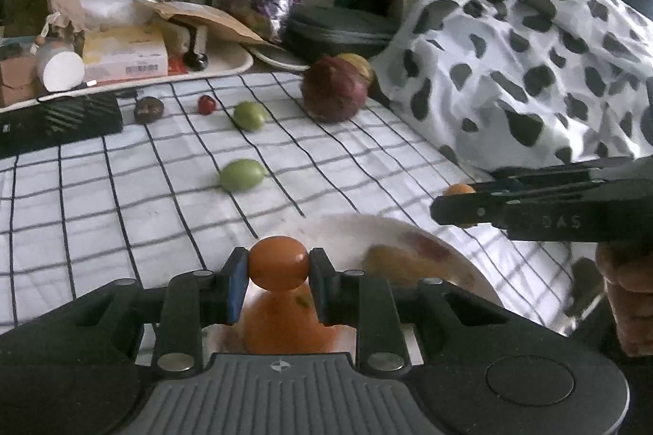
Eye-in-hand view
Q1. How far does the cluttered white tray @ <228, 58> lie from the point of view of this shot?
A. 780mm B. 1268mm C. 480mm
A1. C

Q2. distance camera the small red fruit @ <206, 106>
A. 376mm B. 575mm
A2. A

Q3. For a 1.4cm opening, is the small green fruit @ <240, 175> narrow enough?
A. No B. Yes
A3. A

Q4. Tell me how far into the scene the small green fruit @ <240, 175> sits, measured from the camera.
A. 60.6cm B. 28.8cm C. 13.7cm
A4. B

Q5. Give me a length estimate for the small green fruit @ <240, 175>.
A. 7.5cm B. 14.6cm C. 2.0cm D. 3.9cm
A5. D

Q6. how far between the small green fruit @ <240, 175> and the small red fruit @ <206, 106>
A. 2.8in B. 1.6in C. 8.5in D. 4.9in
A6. D

